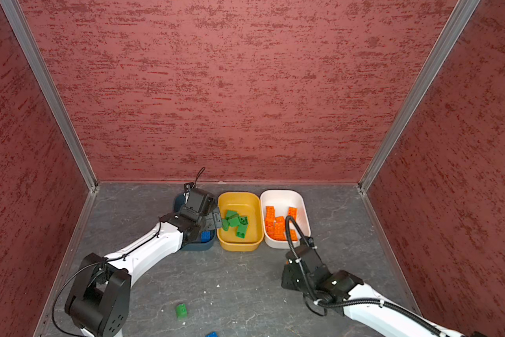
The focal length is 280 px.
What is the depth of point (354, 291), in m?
0.564
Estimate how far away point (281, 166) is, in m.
1.195
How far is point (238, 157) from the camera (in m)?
1.162
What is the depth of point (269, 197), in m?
1.121
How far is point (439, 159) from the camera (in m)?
0.863
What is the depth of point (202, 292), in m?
0.931
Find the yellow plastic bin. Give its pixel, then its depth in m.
(247, 204), 1.139 m
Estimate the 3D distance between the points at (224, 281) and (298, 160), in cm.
58.3
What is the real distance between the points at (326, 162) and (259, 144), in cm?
31.0
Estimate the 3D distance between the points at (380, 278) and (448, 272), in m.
0.189
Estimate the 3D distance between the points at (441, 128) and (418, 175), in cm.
16.0
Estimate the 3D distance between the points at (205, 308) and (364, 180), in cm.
86.8
